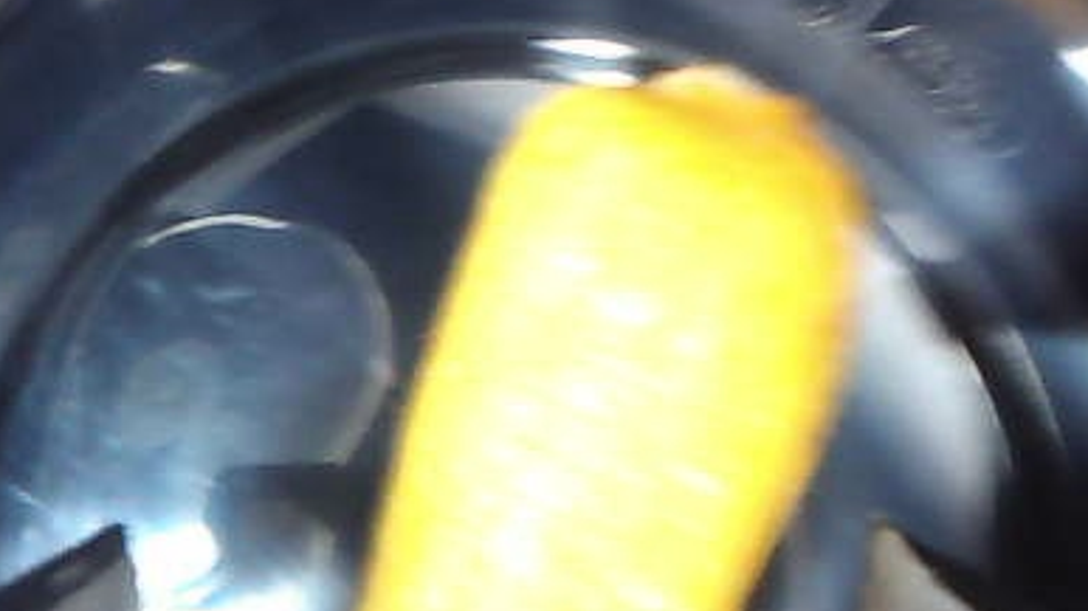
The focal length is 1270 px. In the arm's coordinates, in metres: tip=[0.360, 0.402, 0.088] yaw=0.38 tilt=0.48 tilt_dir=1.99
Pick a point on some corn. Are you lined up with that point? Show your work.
Corn: pixel (567, 513)
Where the gripper would land: (503, 556)
Offset right in the image: about 0.006 m
Offset up in the image: about 0.006 m
Image right, in the arm's axes = (cos(yaw), sin(yaw)) = (cos(0.38), sin(0.38)) = (0.929, 0.371)
Image up, in the arm's axes = (-sin(yaw), cos(yaw)) = (-0.371, 0.929)
Move = offset right * image right + offset up * image up = 0.006 * (0.929, 0.371) + 0.006 * (-0.371, 0.929) = (0.003, 0.008) m
Goal = tip + move = (0.360, 0.402) + (0.003, 0.008) = (0.363, 0.410) m
Length of the move = sqrt(0.003^2 + 0.008^2) = 0.009 m
Lined up (within 0.02 m)? 0.009 < 0.02, so yes
